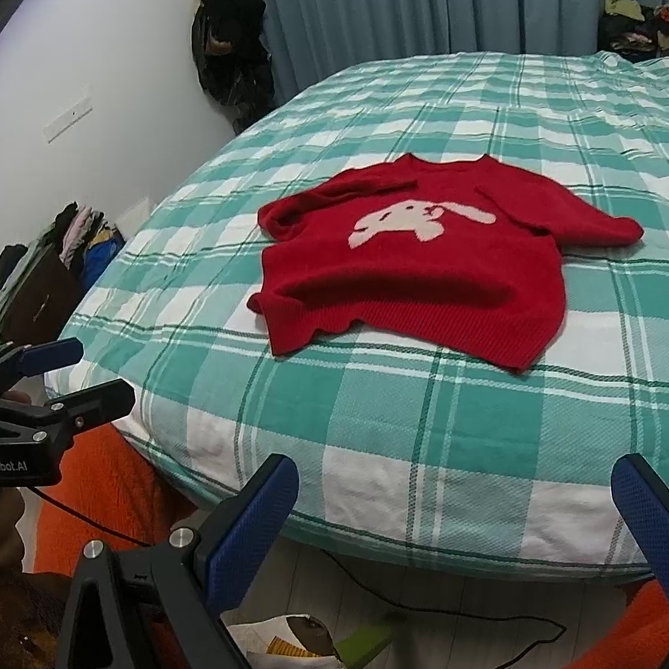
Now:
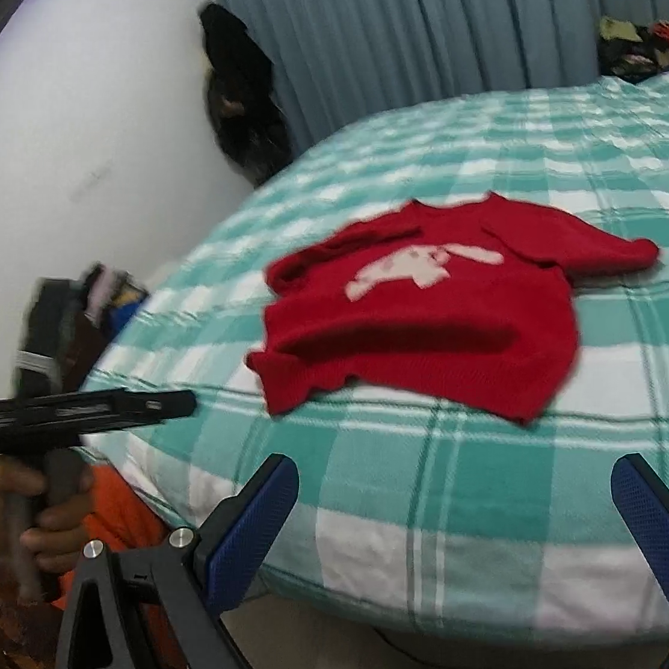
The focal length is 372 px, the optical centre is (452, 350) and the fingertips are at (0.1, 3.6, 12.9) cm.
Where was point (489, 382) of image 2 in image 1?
[487, 334]
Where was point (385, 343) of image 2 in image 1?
[388, 291]
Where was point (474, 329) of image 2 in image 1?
[473, 286]
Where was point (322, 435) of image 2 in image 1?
[328, 375]
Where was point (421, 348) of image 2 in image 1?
[423, 298]
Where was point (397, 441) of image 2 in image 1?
[402, 382]
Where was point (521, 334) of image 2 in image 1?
[516, 294]
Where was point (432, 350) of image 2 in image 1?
[433, 301]
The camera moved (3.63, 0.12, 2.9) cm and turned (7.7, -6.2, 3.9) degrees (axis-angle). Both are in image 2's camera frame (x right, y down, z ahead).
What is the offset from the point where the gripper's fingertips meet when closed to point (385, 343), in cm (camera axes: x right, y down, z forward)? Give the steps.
In image 1: (388, 291)
Lens distortion: small
With the camera's turn undone = (388, 291) rotated by (-7.7, 6.2, -3.9) degrees = (427, 345)
Disparity in x = 427 - 385 = 42 px
Pixels from centre = 427 - 452 = -25 px
Depth = (focal length · move right - pixels from centre · move ahead) / disparity = (372 · 3.63 - (-25) · 2.9) / 42 = (1350.36 - (-72.5)) / 42 = 1422.86 / 42 = 33.9 cm
Right of the camera = (x - centre x) · depth / focal length = (385 - 452) · 33.9 / 372 = -6.1 cm
Down from the camera = (y - centre y) · depth / focal length = (343 - 350) · 33.9 / 372 = -0.6 cm
From the fingertips = (right, down, depth) - fingertips = (-6.1, -0.6, 33.9) - (0.1, 3.6, 12.9) = (-6.2, -4.2, 21.0) cm
Between the fingers? no
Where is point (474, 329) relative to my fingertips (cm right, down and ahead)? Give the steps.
In image 1: (473, 286)
Lens distortion: small
With the camera's turn undone = (473, 286) rotated by (-7.7, 6.2, -3.9) degrees = (511, 334)
Disparity in x = 511 - 474 = 37 px
Pixels from centre = 511 - 452 = 59 px
Depth = (focal length · move right - pixels from centre · move ahead) / disparity = (372 · 3.63 - 59 · 2.9) / 37 = (1350.36 - 171.1) / 37 = 1179.26 / 37 = 31.9 cm
Right of the camera = (x - centre x) · depth / focal length = (474 - 452) · 31.9 / 372 = 1.9 cm
Down from the camera = (y - centre y) · depth / focal length = (329 - 350) · 31.9 / 372 = -1.8 cm
From the fingertips = (right, down, depth) - fingertips = (1.9, -1.8, 31.9) - (0.1, 3.6, 12.9) = (1.8, -5.4, 19.0) cm
Between the fingers? no
